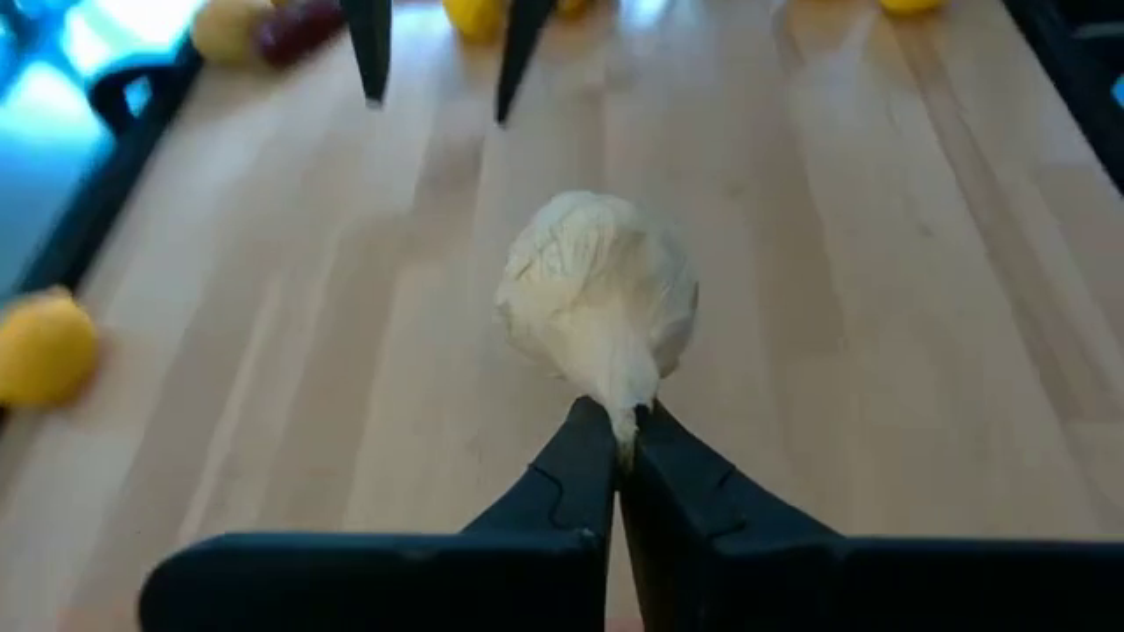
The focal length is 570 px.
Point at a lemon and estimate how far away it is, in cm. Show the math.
Location: (48, 332)
Endpoints: (49, 290), (49, 406)
Size in pixels = 406 - 290 = 116 px
Real size: about 7.3 cm
Depth = focal length * real size / size in pixels = 570 * 7.3 / 116 = 35.9 cm
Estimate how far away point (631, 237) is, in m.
0.11
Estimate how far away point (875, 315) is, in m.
0.33
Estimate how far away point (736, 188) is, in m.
0.39
